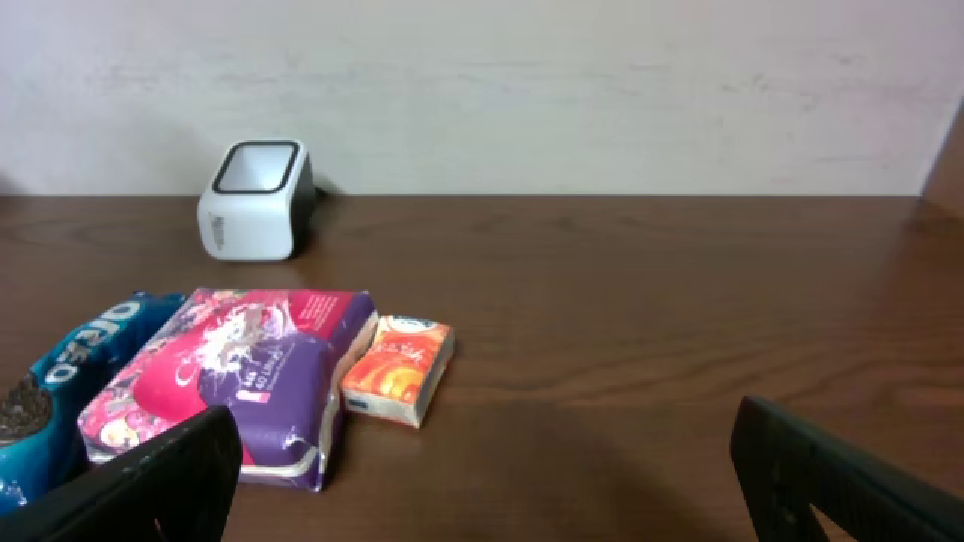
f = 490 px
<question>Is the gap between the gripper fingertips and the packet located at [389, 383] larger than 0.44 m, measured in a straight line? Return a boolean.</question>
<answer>False</answer>
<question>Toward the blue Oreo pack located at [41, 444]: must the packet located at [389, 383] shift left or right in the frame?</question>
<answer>Left.</answer>
